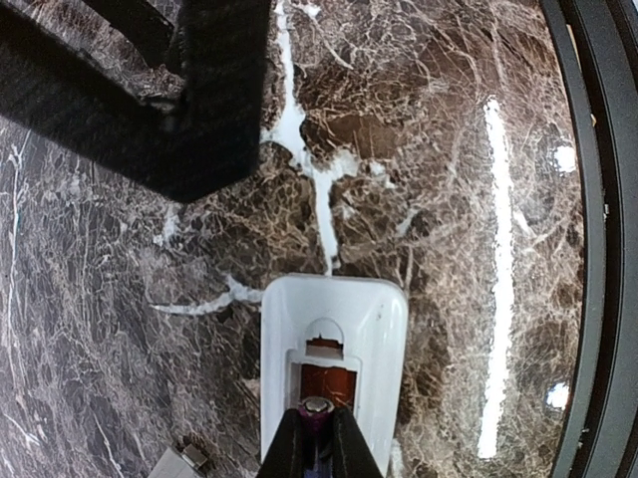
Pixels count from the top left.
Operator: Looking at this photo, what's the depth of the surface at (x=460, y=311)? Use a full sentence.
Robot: The surface at (x=460, y=311) lies at roughly 11.1 cm from the camera.
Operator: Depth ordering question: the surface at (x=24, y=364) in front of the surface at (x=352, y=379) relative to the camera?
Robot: nope
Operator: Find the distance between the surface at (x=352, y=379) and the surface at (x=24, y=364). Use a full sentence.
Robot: From the surface at (x=352, y=379) to the surface at (x=24, y=364) it is 25.1 cm.
